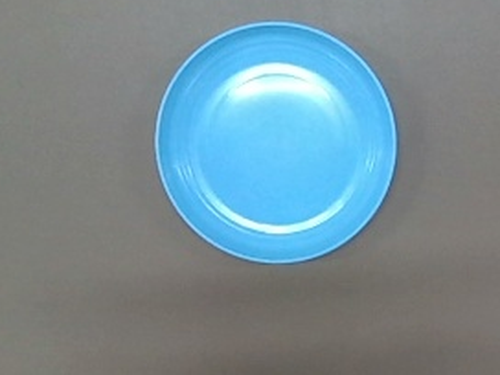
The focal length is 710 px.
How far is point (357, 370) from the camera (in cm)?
64.8
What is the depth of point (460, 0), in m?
0.590
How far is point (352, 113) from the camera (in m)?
0.597
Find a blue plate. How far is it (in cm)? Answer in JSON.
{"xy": [276, 133], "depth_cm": 60.2}
